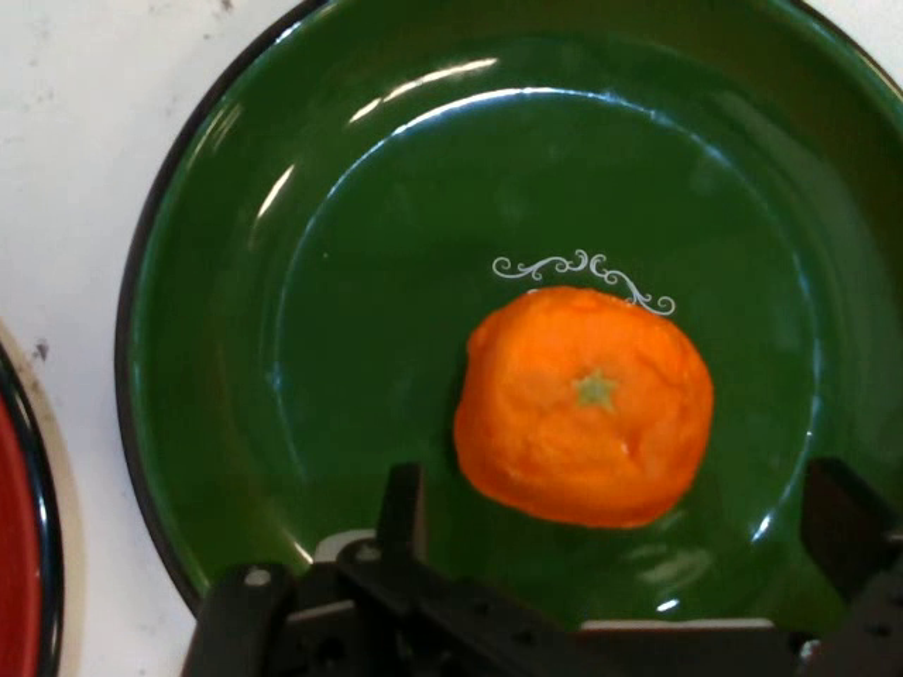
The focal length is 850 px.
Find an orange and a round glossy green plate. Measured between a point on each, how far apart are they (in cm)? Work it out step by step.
Orange: pixel (584, 415), depth ≈ 19.6 cm
Round glossy green plate: pixel (400, 165), depth ≈ 25.1 cm
Difference across the image ≈ 8.2 cm
Depth difference = 25.1 − 19.6 = 5.5 cm
Straight-line distance = √(difference across the image² + depth difference²) = √(8.2² + 5.5²) = 9.9 cm
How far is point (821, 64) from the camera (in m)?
0.236
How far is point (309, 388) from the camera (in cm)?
23.9
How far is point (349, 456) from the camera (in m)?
0.237
